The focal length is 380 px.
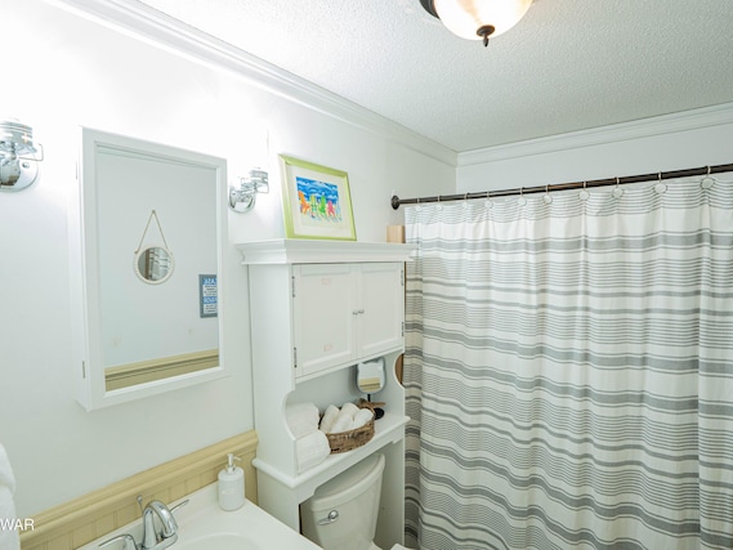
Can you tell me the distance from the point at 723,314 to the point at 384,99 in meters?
1.57

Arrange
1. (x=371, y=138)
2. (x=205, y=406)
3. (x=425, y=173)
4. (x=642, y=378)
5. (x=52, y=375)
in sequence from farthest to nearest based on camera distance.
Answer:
1. (x=425, y=173)
2. (x=371, y=138)
3. (x=642, y=378)
4. (x=205, y=406)
5. (x=52, y=375)

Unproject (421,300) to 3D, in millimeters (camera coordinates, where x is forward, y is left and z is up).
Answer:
(2093, -297, -139)

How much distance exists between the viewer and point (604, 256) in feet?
5.35

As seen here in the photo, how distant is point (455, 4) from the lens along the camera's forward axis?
3.28ft

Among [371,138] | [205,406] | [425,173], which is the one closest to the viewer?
[205,406]

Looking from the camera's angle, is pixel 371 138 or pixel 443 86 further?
pixel 371 138

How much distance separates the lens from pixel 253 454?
1.46 m

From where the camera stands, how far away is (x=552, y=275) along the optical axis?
175 centimetres

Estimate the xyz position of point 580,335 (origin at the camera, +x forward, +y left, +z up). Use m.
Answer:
(1.70, -0.92, -0.26)

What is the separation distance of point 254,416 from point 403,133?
64.8 inches

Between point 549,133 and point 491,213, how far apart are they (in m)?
0.83

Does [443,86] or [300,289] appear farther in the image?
[443,86]

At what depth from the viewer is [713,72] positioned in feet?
5.18

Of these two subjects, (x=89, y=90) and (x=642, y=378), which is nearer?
(x=89, y=90)

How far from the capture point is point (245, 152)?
144 cm

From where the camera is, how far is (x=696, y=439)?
1512 millimetres

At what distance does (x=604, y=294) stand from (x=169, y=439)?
1.75m

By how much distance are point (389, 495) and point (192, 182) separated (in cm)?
175

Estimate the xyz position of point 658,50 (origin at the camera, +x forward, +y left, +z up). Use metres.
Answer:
(1.39, -1.03, 0.79)

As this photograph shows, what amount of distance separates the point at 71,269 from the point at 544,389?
1.88 meters

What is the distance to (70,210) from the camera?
98cm

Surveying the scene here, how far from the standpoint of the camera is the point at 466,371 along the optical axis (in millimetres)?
1963
